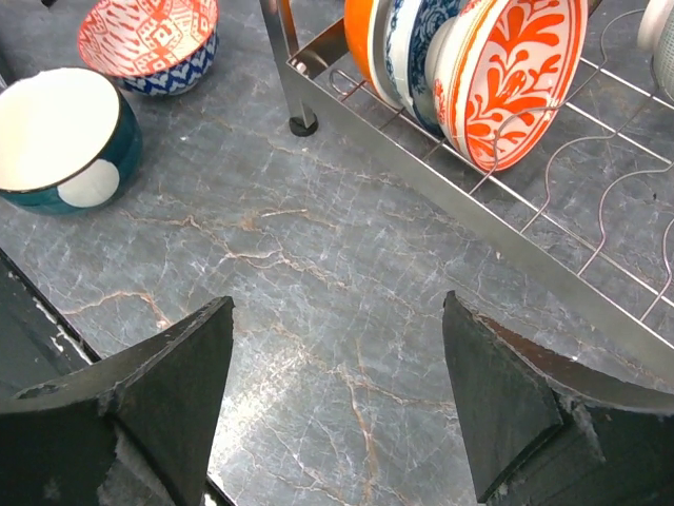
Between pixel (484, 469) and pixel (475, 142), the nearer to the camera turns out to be pixel (484, 469).
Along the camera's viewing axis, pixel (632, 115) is 14 inches out.
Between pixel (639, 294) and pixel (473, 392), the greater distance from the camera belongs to pixel (639, 294).
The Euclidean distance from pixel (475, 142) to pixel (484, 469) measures 9 inches.
